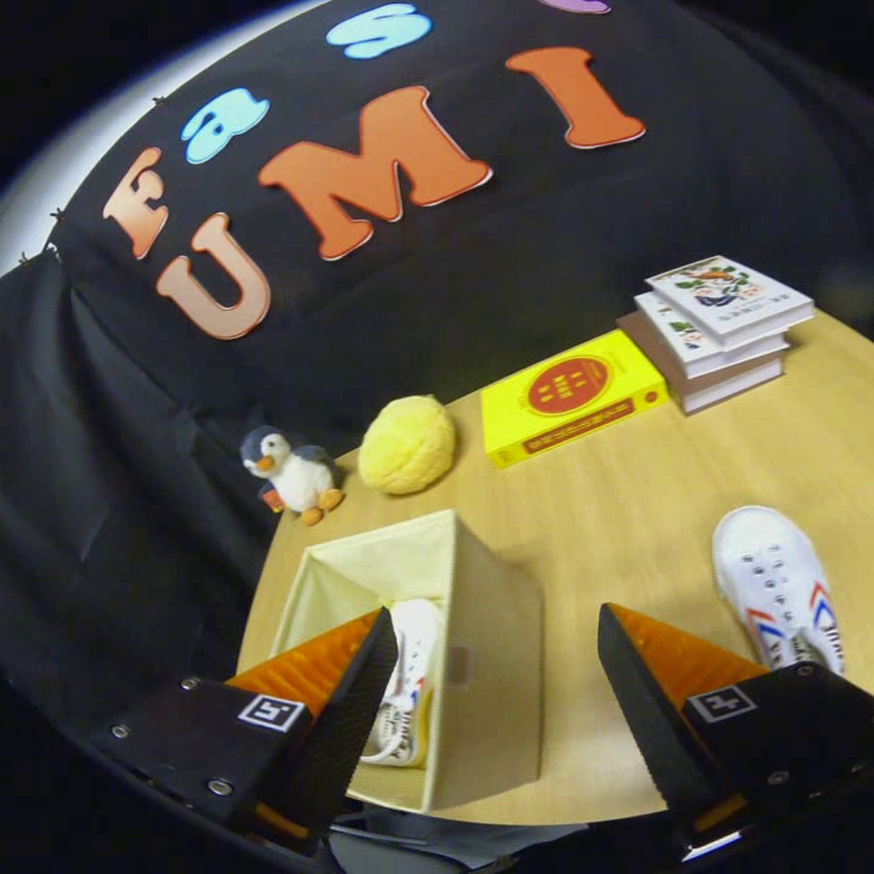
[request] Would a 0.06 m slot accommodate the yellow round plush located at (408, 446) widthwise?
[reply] no
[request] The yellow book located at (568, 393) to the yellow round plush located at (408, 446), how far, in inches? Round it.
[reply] 10 in
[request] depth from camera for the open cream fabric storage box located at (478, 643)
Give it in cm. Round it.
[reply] 24 cm
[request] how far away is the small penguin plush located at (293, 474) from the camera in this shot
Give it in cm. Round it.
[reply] 68 cm
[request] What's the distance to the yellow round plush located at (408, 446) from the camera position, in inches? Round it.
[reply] 22 in
